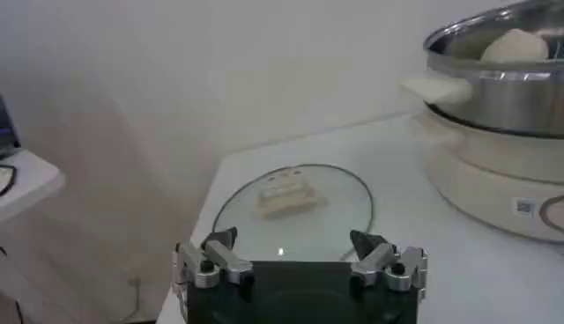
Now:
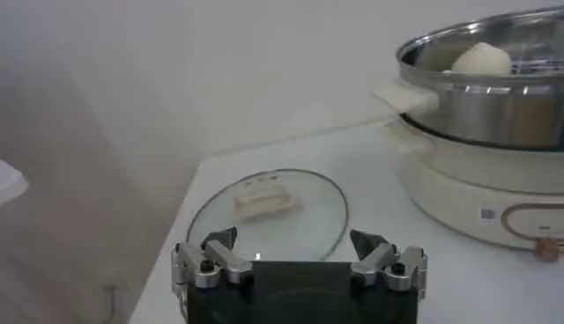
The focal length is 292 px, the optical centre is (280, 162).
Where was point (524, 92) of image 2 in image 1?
out of view
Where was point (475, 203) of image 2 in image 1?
[510, 196]
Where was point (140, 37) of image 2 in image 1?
[164, 37]
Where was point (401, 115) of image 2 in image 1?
[430, 106]
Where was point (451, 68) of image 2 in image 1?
[483, 55]
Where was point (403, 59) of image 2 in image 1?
[431, 48]
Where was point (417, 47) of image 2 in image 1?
[445, 35]
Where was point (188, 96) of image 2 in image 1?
[210, 93]
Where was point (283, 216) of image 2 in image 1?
[307, 210]
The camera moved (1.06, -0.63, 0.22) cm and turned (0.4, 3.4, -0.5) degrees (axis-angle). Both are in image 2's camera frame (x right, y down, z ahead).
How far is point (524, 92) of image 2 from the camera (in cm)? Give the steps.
In image 1: out of view, so can't triangulate
Depth: about 25.4 cm
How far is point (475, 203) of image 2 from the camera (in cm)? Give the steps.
In image 1: (510, 196)
Lens distortion: small
Without the rotation = (510, 196) rotated by (-0.4, -3.4, 0.5) degrees = (483, 198)
Parallax in x = 483 - 475 = 8 px, too small to triangulate
Depth: about 34.3 cm
